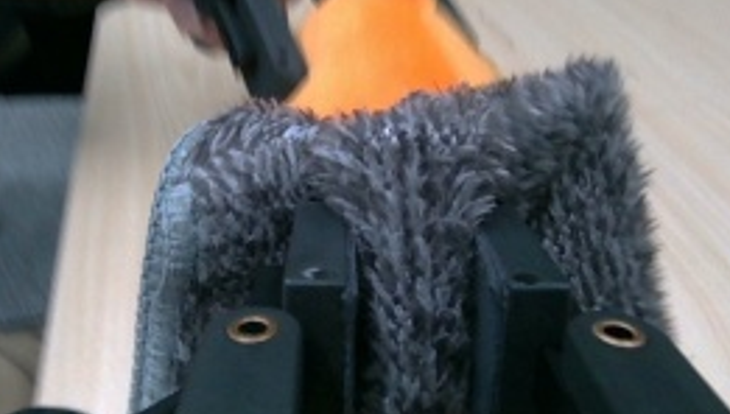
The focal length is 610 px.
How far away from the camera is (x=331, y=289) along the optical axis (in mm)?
71

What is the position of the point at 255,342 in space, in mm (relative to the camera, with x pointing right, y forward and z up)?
(-12, 66, -15)

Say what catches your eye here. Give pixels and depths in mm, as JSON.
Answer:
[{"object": "orange toy", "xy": [381, 34], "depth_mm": 150}]

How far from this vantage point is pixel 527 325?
2.90 inches

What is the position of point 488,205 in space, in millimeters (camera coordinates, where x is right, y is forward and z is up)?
(17, 87, 0)

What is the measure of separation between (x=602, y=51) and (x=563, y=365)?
15.27 inches

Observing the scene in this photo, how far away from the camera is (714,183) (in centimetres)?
31.1

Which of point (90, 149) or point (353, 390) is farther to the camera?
point (90, 149)

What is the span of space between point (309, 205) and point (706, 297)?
0.230 m

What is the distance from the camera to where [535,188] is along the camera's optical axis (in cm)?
9.2

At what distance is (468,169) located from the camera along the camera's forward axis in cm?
8.7

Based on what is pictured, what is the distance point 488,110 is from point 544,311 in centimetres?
3.1

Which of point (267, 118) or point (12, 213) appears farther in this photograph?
point (12, 213)

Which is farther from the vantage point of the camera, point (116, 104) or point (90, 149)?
point (116, 104)

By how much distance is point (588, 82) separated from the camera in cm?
8.9

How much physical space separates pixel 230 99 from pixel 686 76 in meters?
0.287

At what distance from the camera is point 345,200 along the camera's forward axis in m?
0.086

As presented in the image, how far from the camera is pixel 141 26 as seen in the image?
0.458 meters
